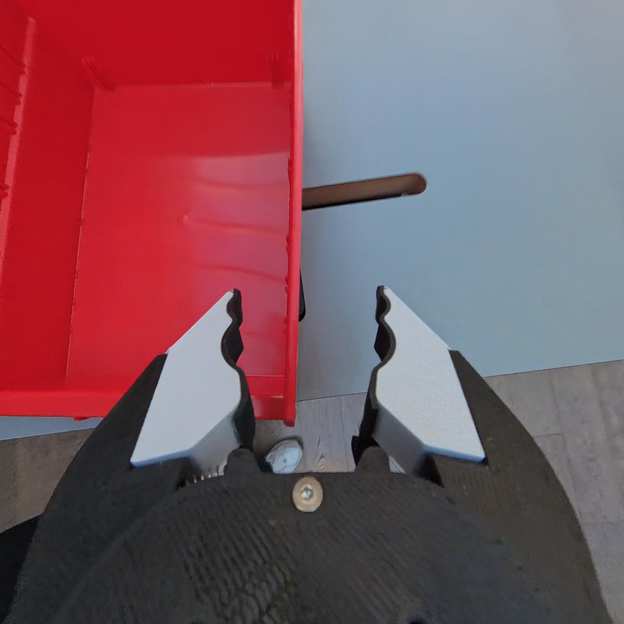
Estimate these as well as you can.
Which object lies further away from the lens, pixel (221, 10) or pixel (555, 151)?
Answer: Pixel (555, 151).
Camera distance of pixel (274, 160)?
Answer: ~23.1 centimetres.
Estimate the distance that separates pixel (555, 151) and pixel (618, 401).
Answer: ~132.5 centimetres.
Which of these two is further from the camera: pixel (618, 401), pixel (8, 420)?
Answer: Pixel (618, 401).
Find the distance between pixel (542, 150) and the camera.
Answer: ~22.6 centimetres.
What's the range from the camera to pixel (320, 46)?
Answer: ~24.3 centimetres.
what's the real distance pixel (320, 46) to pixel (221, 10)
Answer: ~9.7 centimetres.
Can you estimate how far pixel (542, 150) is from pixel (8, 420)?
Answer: ~50.5 centimetres.
